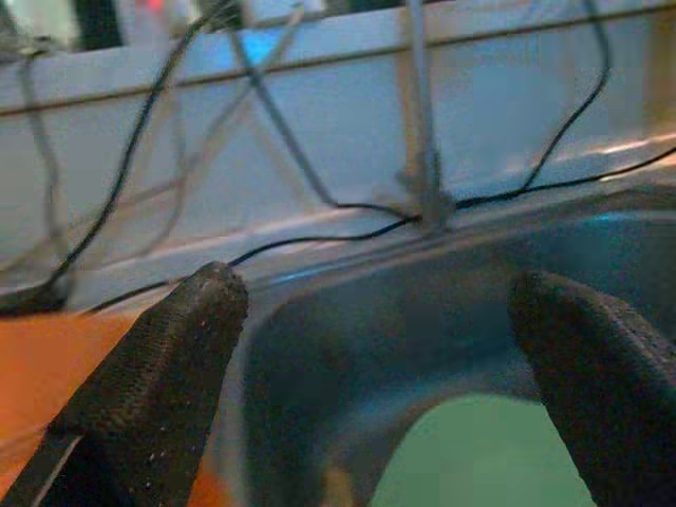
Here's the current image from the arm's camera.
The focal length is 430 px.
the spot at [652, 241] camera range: 44 cm.
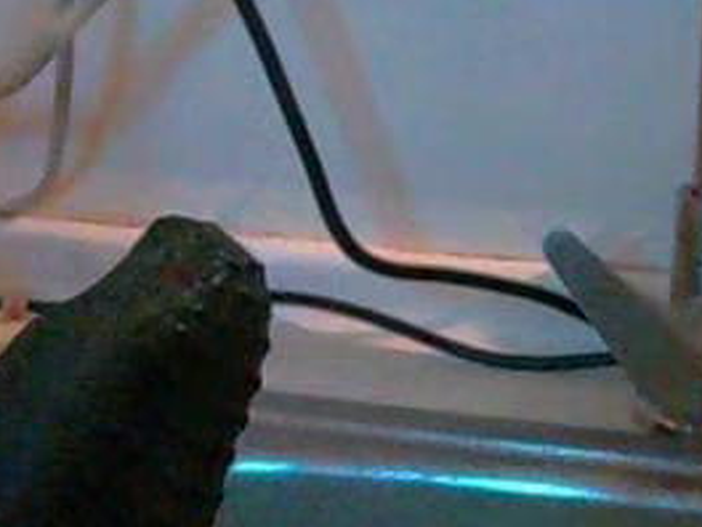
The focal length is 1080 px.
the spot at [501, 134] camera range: 42 cm.
